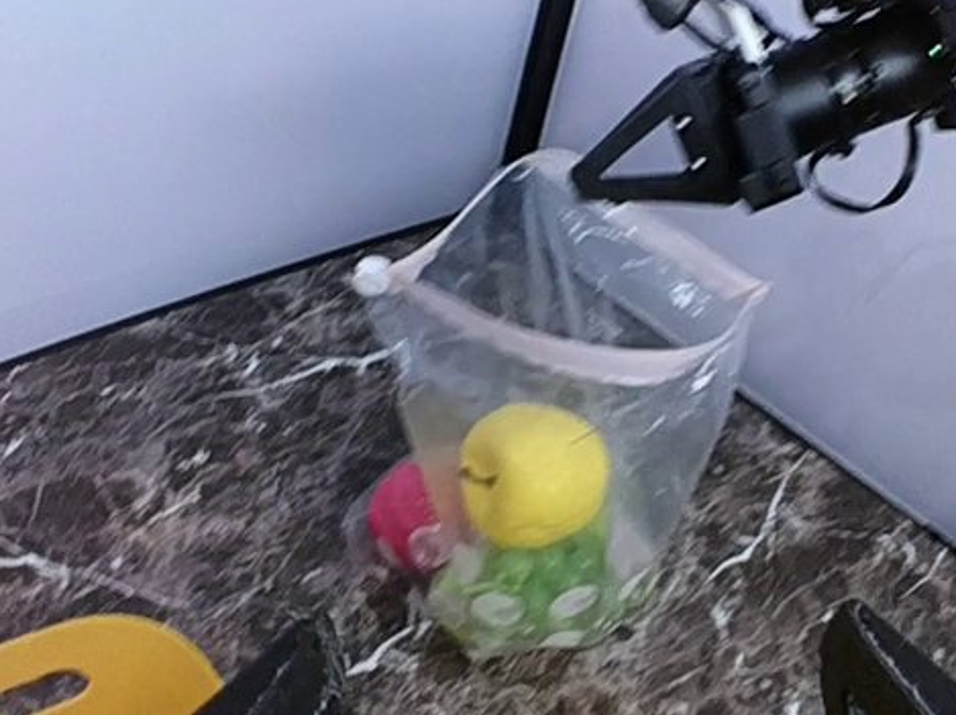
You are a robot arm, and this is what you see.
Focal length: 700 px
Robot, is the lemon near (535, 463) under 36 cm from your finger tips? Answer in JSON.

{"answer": true}

